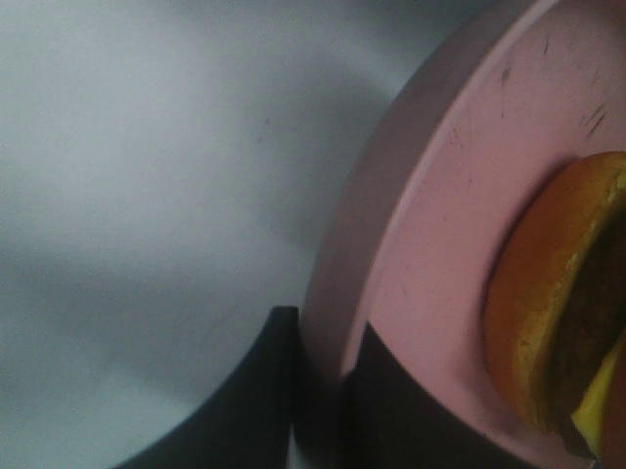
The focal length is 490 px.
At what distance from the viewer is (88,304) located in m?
0.219

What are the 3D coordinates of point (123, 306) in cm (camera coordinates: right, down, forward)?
(-8.8, 4.3, 23.0)

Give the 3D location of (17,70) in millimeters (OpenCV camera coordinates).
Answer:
(-105, -51, 175)

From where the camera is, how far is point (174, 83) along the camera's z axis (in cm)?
21.3

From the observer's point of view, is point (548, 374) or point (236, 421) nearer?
point (236, 421)

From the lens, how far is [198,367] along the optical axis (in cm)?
26.8

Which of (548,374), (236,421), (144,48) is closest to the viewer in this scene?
(236,421)

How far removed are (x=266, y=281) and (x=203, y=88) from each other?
11.5cm

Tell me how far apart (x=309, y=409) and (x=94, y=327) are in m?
0.165

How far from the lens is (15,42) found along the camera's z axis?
6.81 inches

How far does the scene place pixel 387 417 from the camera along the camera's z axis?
0.071 meters

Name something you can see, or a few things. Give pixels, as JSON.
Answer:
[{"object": "plate", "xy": [430, 226]}]

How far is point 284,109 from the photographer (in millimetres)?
253

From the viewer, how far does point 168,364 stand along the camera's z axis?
0.255 meters

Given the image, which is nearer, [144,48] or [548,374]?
[548,374]

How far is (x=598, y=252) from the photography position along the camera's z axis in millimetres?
150

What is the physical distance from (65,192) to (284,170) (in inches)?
4.25

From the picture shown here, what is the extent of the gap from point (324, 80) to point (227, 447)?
0.742ft
